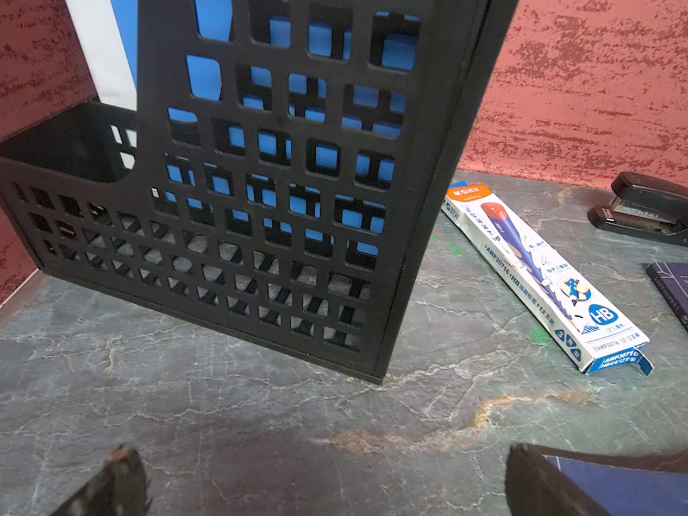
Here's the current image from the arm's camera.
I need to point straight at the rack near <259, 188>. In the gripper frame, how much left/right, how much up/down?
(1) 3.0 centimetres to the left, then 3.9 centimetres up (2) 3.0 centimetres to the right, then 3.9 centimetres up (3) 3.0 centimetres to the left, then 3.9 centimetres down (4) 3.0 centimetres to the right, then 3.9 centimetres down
1
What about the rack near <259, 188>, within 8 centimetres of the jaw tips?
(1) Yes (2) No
2
